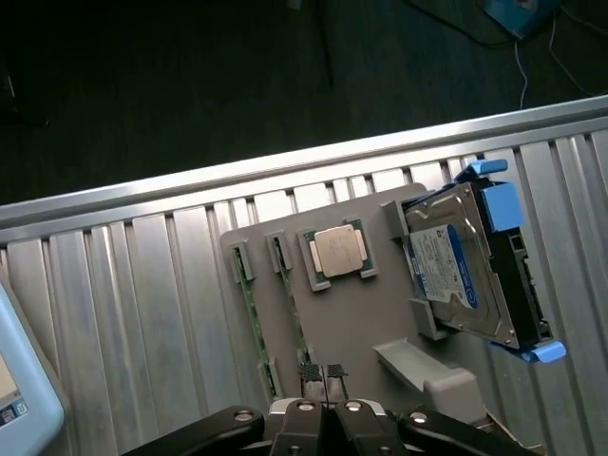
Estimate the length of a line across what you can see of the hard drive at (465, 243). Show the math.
Physical size ≈ 10.2 cm
Endpoints: (451, 185), (489, 339)
Size in the image = √((489 - 451)² + (339 - 185)²) = 159 px
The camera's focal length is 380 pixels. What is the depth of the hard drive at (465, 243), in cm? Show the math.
Depth = focal length × physical size / size in the image = 380 × 10.2 / 159 = 24.4 cm
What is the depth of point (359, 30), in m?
1.310
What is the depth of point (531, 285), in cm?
21.5
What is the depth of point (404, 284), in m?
0.360
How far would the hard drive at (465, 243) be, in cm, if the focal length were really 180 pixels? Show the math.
Depth = focal length × physical size / size in the image = 180 × 10.2 / 159 = 11.5 cm
